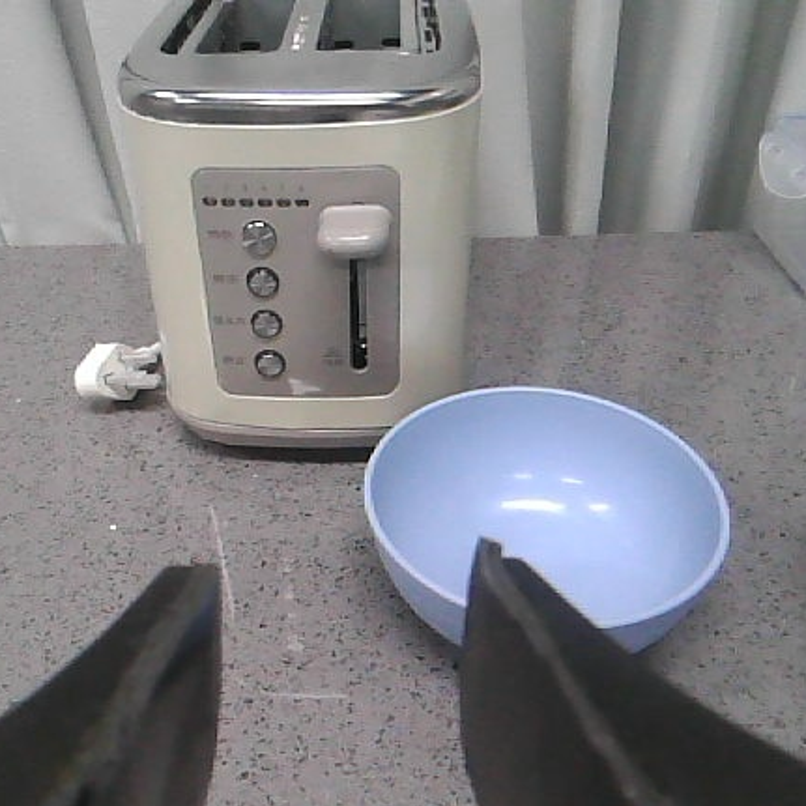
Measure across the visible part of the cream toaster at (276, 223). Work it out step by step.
Actual size ~ 13.8 cm
Endpoints: (141, 223), (472, 223)
Apparent size = 472 - 141 = 331 px
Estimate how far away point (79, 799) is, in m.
0.068
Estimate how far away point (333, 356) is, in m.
0.401
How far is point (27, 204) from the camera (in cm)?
63.7
